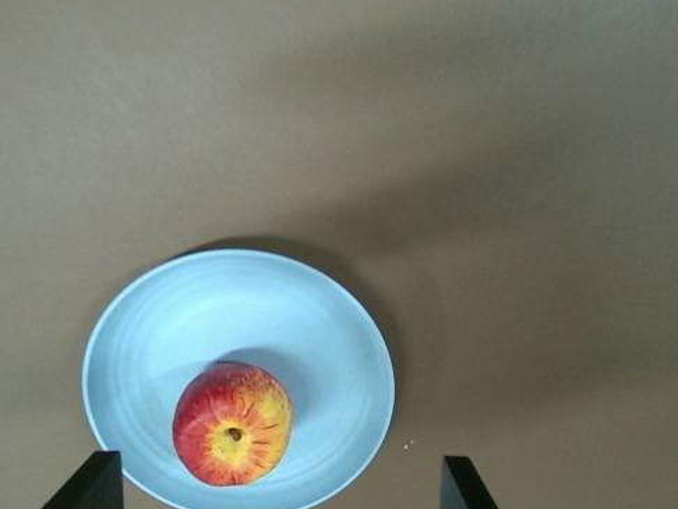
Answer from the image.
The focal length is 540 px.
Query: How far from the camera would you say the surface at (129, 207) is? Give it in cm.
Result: 32.7 centimeters
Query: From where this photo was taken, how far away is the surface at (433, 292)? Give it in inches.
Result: 13.9 inches
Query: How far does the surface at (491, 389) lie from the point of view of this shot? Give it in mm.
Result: 377 millimeters
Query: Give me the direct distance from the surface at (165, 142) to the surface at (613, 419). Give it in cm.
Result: 35.9 centimeters
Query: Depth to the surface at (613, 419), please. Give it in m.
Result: 0.389 meters
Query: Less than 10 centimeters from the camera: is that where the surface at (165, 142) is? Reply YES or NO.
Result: NO
